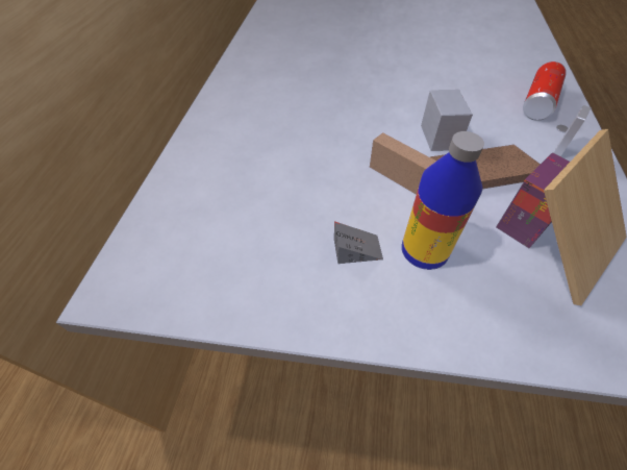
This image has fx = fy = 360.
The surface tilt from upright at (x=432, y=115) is 0 deg.
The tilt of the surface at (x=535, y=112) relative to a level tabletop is 90 deg.
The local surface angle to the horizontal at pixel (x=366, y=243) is 32 deg.
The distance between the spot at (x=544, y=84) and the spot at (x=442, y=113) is 9.6in.
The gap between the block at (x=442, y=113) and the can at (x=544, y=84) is 5.7in.
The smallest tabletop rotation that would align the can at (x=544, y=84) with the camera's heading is 32 deg.
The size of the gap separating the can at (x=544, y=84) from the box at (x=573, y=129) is 2.3in.
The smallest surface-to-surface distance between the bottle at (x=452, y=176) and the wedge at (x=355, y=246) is 1.1in.
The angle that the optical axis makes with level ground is 52 deg.
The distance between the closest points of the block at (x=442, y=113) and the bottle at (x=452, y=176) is 6.8in.
